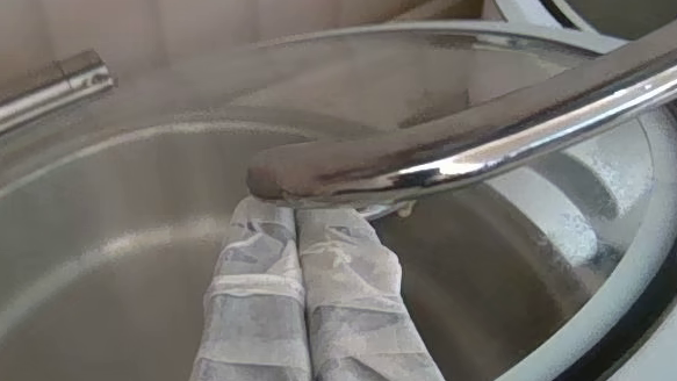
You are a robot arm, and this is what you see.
How far off is the metal hinge bracket near (14, 108) from whoever took this picture?
37.8 centimeters

What depth would a depth sensor at the camera report for the spot at (48, 87)?
38.8 centimeters

Determine whether the spot at (343, 19) is positioned farther from the camera than the spot at (69, 77). Reply YES or NO.
YES

how far away is the spot at (144, 173) from the camera in this shot
39.9 centimeters

How much distance separates the camera from the spot at (77, 76)?
39.7 centimeters

How far do you reckon the metal hinge bracket near (14, 108) is from the spot at (343, 19)?
30.9 centimeters

